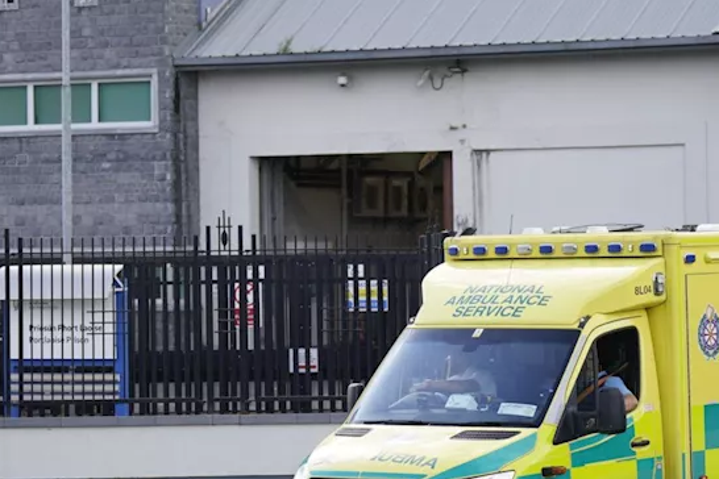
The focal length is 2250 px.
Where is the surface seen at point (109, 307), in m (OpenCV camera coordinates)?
(-2.62, 0.71, 23.77)

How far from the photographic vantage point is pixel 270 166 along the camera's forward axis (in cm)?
4669

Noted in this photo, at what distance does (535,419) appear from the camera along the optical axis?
15.2 meters

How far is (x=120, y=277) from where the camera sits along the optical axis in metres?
23.6

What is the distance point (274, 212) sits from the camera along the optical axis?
153 ft

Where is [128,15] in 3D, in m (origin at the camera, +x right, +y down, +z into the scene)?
(-4.67, -4.54, 45.57)

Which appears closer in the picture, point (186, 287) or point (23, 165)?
point (186, 287)

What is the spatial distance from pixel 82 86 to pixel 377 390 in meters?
30.8

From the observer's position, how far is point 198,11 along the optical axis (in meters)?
46.3

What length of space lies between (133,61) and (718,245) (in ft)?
99.9

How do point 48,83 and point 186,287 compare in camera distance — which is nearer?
point 186,287

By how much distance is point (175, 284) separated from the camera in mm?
23794

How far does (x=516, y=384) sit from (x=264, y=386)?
8484 millimetres

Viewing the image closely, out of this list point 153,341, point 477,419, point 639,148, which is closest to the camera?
point 477,419

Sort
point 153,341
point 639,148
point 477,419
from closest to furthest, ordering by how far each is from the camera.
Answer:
1. point 477,419
2. point 153,341
3. point 639,148

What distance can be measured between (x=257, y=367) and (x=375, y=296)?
1.45m

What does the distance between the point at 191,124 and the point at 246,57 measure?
2154mm

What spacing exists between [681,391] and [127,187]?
100 feet

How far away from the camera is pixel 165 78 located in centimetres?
4548

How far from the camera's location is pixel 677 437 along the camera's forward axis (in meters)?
15.7

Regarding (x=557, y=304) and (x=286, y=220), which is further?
(x=286, y=220)

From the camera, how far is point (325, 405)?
77.9 feet

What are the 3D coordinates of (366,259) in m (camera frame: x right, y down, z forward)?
(0.08, 0.21, 23.62)
